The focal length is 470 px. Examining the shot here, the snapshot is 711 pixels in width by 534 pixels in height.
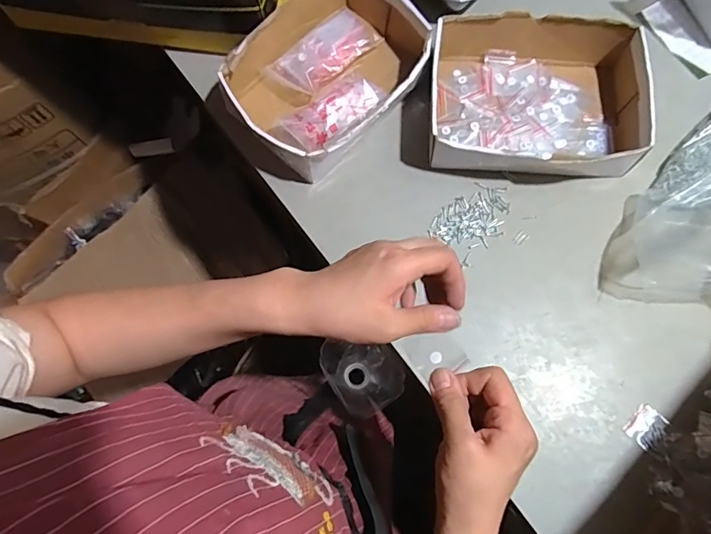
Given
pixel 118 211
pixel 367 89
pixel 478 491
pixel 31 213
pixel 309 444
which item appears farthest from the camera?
pixel 118 211

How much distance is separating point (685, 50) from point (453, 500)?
0.637 meters

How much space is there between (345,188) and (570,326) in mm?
302

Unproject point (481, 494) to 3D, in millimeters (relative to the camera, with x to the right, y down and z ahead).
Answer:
(86, 155, 313)

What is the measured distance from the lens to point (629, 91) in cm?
55.2

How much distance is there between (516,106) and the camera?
0.575 metres

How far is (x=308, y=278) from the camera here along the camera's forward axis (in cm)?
36.9

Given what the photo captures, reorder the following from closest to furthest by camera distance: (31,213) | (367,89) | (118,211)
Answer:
(367,89) → (31,213) → (118,211)

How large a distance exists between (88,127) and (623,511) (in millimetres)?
1055

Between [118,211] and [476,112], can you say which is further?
[118,211]

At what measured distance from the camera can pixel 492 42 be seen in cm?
58.2

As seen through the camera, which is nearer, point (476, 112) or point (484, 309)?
point (484, 309)

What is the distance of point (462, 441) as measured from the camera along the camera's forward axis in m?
0.317

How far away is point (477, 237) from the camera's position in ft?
1.779

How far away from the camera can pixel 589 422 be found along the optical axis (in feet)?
1.573

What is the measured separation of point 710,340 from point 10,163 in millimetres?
1142

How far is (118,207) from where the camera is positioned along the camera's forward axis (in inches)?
43.10

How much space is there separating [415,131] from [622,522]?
1.584ft

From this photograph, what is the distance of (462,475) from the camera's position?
1.030 feet

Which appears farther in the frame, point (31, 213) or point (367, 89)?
point (31, 213)

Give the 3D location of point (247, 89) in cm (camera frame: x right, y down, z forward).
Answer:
(-13.2, -21.9, 59.5)

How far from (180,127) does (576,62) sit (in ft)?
2.747

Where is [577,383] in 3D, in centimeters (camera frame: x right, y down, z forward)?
(23.9, 12.5, 49.0)
